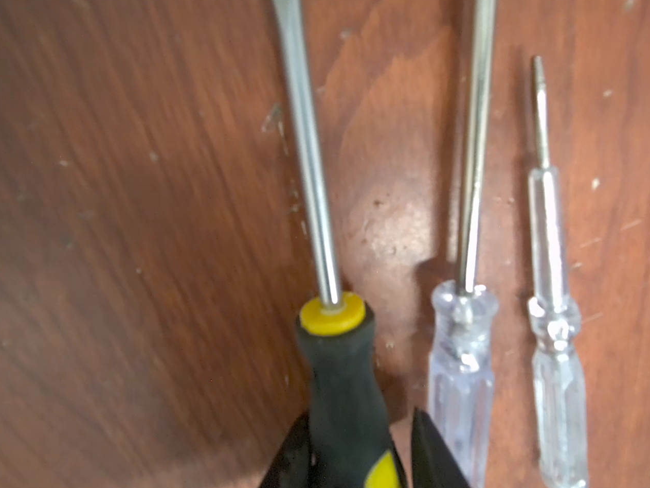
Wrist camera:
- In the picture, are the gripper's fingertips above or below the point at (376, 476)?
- above
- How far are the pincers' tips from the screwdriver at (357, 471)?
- 22mm
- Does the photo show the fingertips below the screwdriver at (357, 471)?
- no
